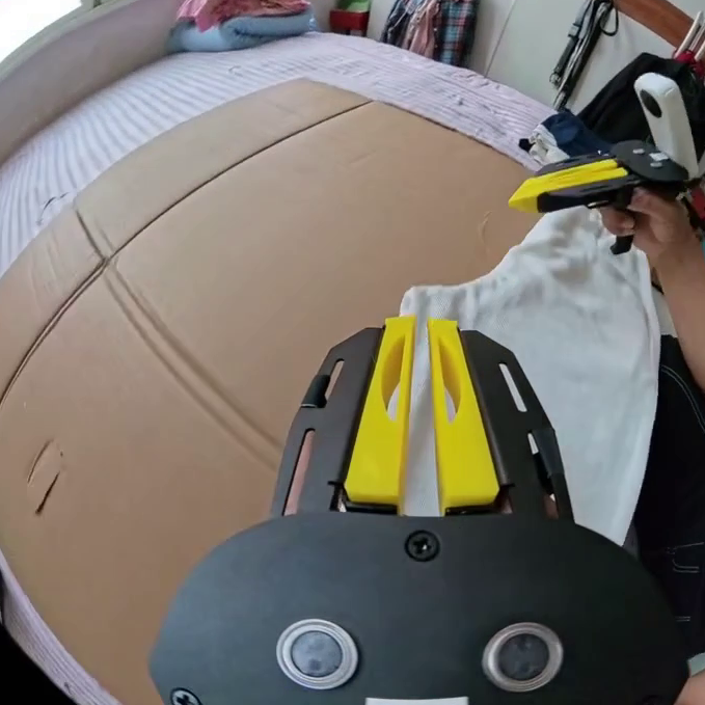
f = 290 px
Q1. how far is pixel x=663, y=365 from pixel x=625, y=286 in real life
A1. 15.9 cm

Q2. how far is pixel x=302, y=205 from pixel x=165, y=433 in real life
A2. 37.0 cm

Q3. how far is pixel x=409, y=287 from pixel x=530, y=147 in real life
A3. 64.0 cm

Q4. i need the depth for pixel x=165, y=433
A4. 29.0 cm

